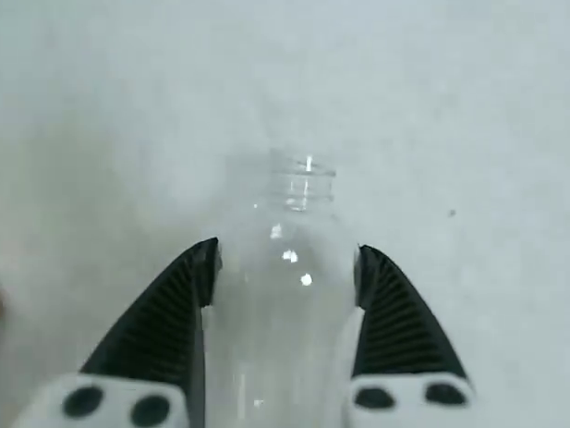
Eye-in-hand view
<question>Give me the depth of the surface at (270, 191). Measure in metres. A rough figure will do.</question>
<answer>roughly 0.17 m</answer>
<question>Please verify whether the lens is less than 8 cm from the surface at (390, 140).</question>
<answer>no</answer>
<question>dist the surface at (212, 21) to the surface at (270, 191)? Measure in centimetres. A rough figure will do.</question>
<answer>roughly 7 cm</answer>
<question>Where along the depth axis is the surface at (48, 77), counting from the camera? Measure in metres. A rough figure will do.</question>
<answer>roughly 0.18 m</answer>
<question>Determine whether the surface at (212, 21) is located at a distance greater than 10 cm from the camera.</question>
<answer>yes</answer>
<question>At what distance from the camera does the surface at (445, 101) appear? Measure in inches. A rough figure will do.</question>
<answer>roughly 6 in</answer>
